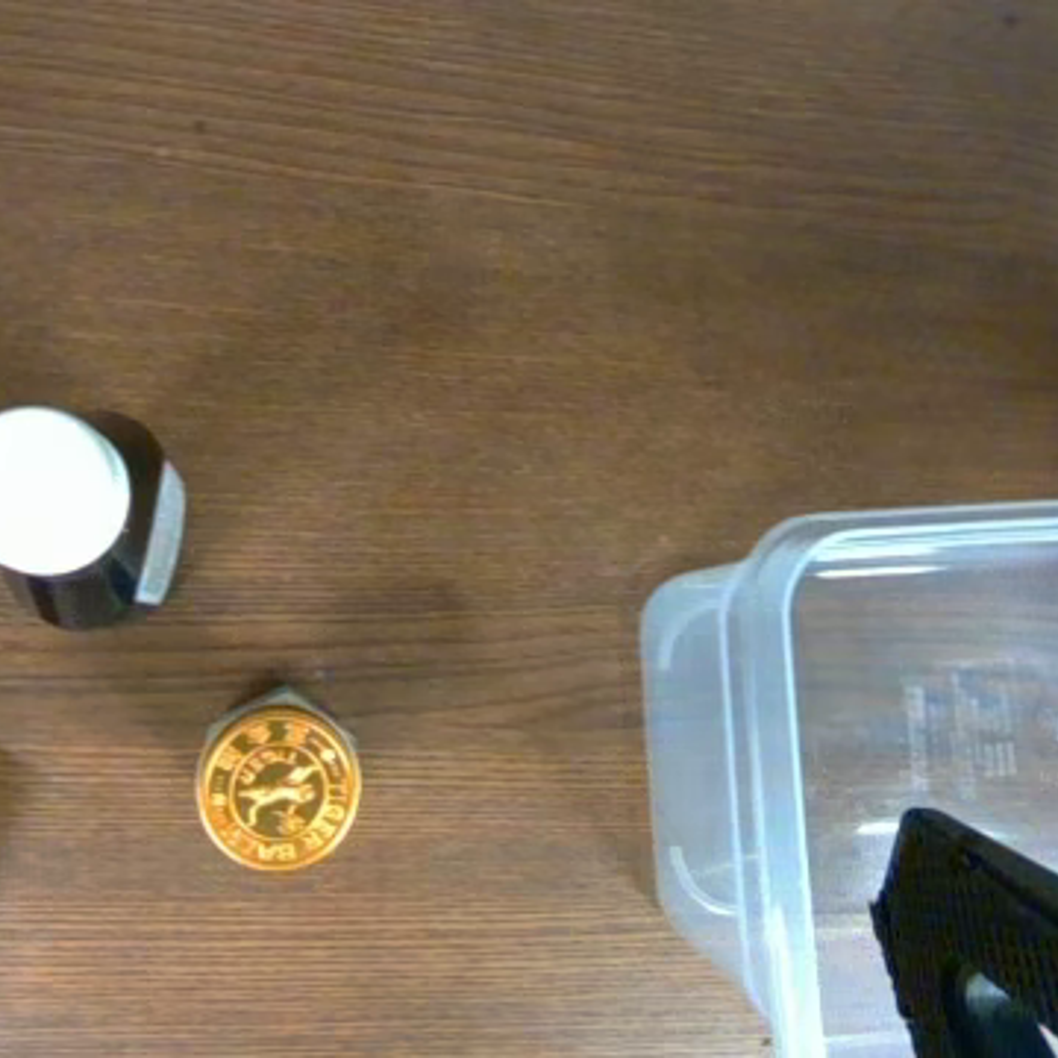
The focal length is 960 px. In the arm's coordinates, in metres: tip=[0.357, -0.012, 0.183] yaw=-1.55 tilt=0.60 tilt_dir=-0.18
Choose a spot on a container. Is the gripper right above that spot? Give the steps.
Container: at (980, 662)
Spot straight below the gripper: (344, 740)
Offset right in the image ≈ 0.216 m
Offset up in the image ≈ 0.022 m
Image right, in the arm's axes = (cos(yaw), sin(yaw)) = (cos(-1.55), sin(-1.55)) = (0.021, -1.000)
Image up, in the arm's axes = (-sin(yaw), cos(yaw)) = (1.000, 0.021)
Move = offset right × image right + offset up × image up = 0.216 × (0.021, -1.000) + 0.022 × (1.000, 0.021) = (0.027, -0.216) m
New position = tip + move = (0.357, -0.012) + (0.027, -0.216) = (0.384, -0.228) m
Length of the move = √(0.027² + (-0.216)²) = 0.218 m
Lined up (within 0.02 m)? 0.218 ≥ 0.02, so no
